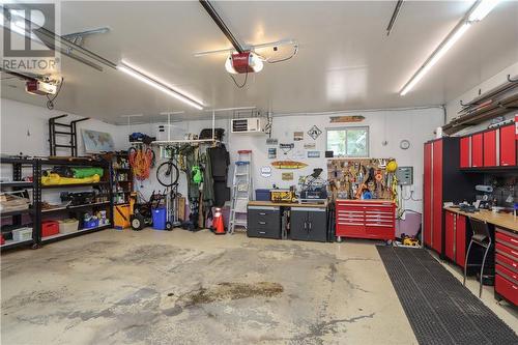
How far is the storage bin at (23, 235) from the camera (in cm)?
474.2
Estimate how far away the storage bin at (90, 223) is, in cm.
618.4
